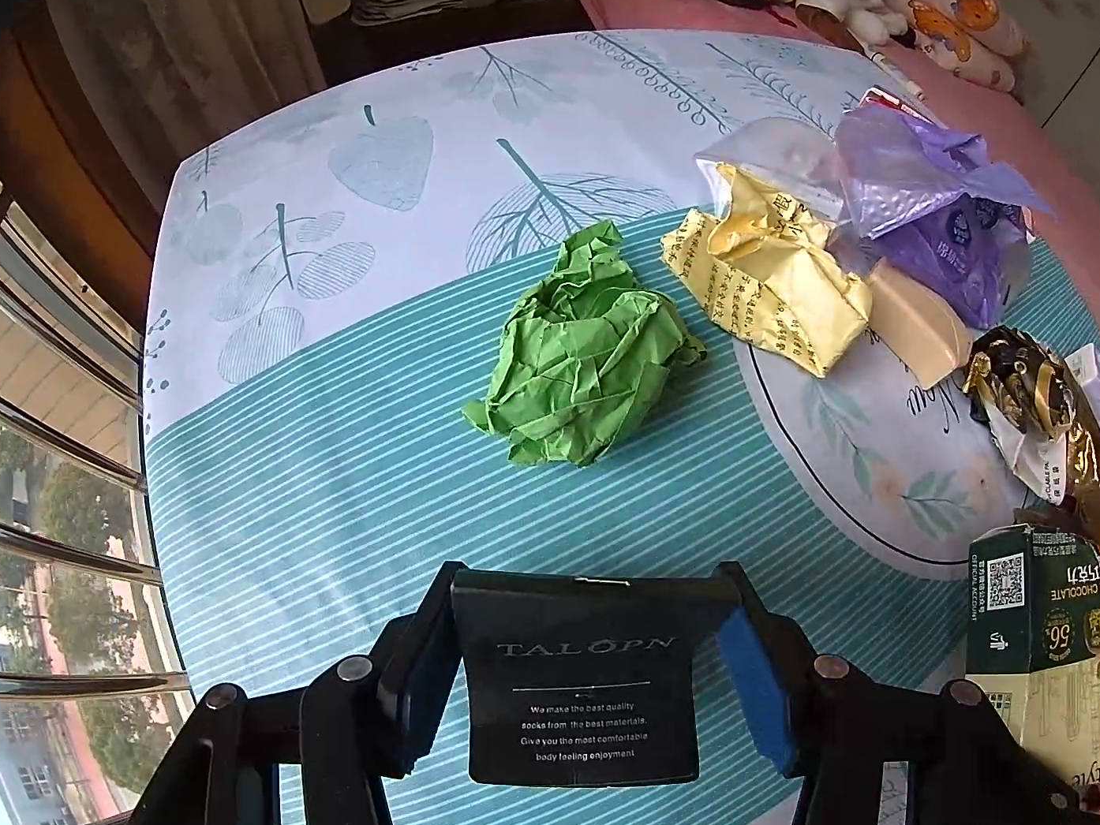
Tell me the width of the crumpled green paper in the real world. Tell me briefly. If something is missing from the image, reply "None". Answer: The crumpled green paper has a width of 6.1 centimeters.
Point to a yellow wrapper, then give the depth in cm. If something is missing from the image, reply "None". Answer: [773, 284], 15.5 centimeters
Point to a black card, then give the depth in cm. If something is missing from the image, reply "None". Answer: [581, 690], 10.8 centimeters
